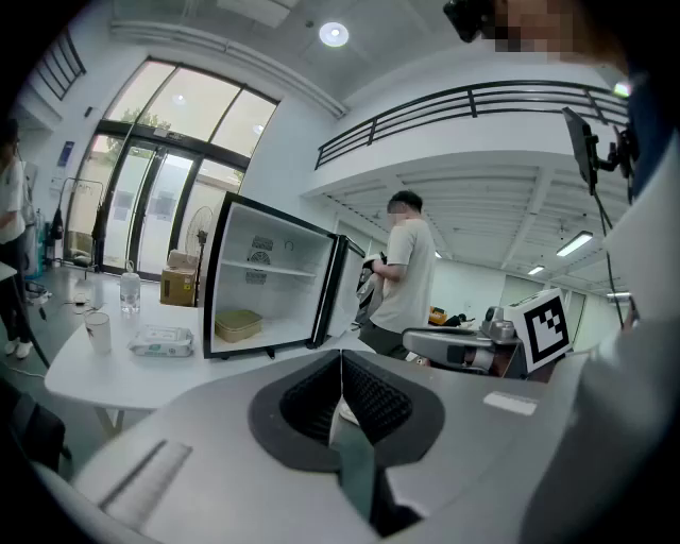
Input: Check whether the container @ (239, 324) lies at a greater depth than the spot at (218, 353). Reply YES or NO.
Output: YES
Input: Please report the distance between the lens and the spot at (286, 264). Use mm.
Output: It's about 713mm away.
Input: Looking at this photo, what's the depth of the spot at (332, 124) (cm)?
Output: Somewhere near 319.2cm.
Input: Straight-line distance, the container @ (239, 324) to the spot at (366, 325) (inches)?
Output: About 29.2in apart.
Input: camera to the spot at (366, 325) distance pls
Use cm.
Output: 98.2cm, roughly.
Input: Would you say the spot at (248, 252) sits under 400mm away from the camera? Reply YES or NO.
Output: NO
